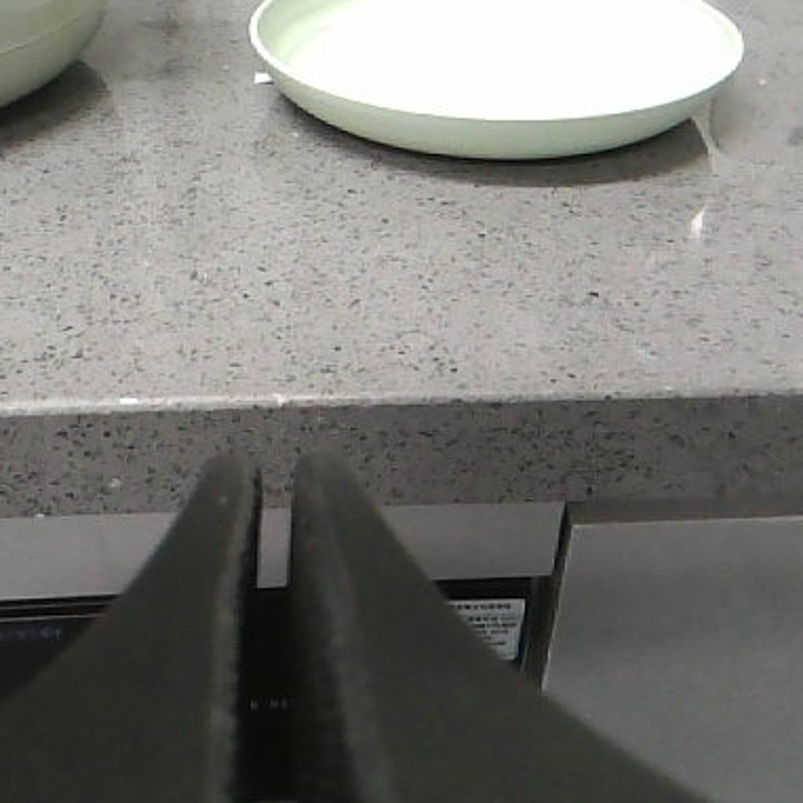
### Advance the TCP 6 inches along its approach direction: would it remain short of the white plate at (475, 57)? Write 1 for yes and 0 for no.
1

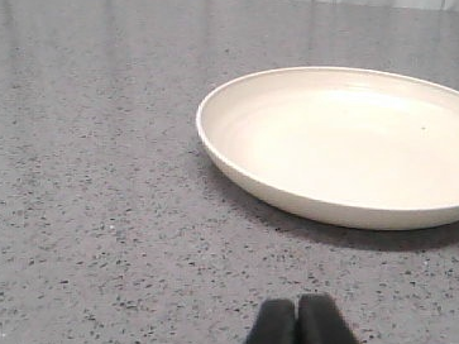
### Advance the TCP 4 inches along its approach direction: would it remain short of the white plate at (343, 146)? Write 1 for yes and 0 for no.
1

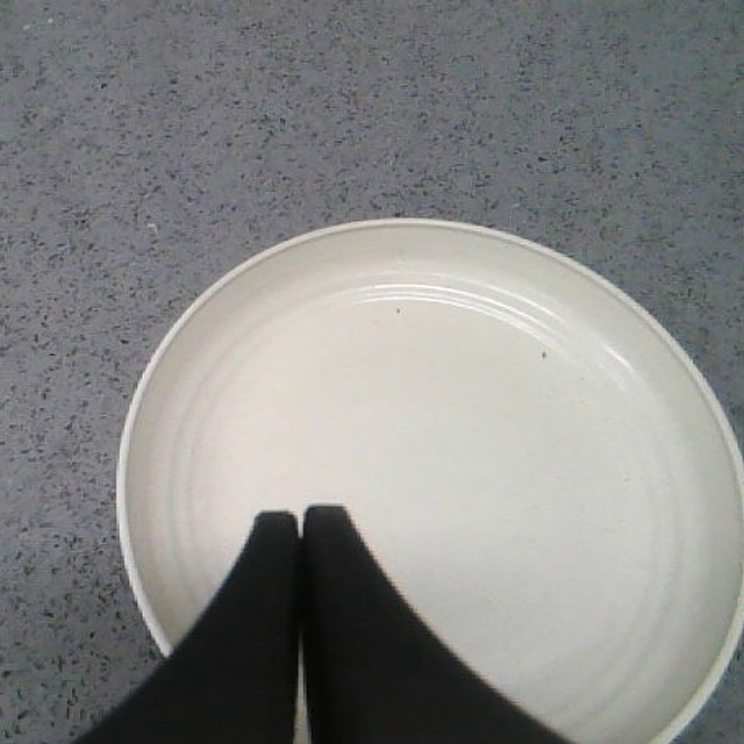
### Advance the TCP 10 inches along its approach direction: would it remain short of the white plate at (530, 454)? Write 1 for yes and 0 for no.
0

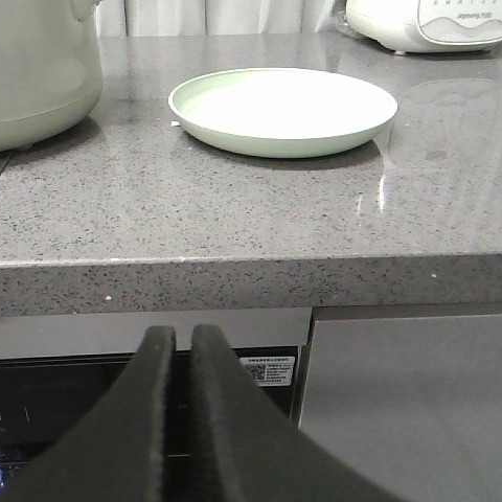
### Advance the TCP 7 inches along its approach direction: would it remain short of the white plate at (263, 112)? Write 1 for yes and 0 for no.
1

